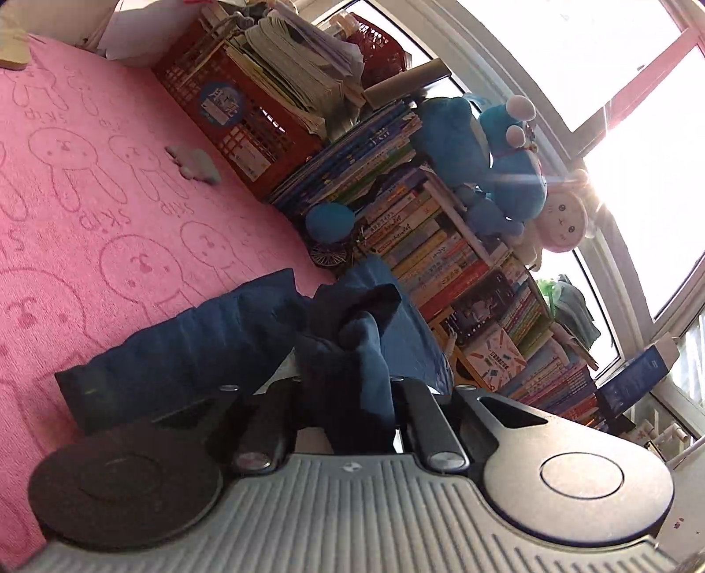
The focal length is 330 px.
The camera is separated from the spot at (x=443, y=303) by 580 mm.
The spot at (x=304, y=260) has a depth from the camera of 490 mm.
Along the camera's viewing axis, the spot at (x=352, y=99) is 470 mm out.
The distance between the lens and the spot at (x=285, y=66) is 408 mm.
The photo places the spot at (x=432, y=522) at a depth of 44 mm.
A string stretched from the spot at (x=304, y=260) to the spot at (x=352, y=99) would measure 272 mm.
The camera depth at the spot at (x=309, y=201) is 525 mm.
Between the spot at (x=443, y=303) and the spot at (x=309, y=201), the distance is 295 mm.
